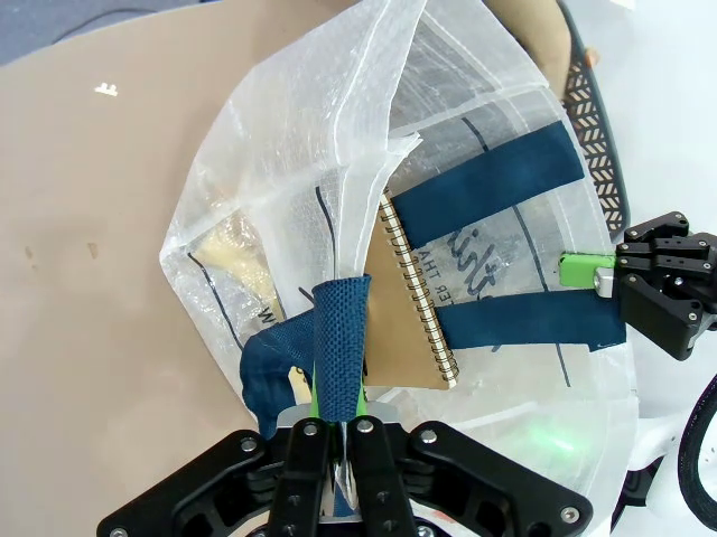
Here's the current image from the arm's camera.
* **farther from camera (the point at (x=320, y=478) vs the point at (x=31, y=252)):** the point at (x=31, y=252)
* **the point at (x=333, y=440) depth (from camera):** 4.4 inches
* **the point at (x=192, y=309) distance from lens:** 12.3 inches
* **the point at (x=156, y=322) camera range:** 12.0 inches
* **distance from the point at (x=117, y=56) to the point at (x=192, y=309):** 9.2 inches
